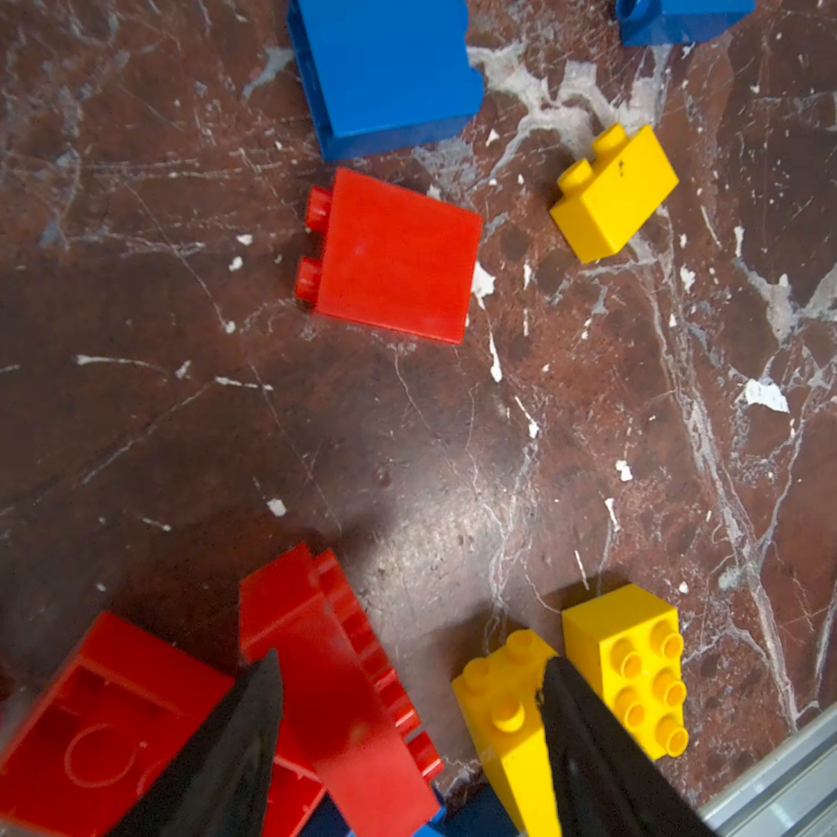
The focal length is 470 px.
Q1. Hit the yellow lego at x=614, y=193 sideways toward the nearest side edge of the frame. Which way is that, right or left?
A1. right

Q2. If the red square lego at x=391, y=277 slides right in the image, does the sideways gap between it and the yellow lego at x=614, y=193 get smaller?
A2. yes

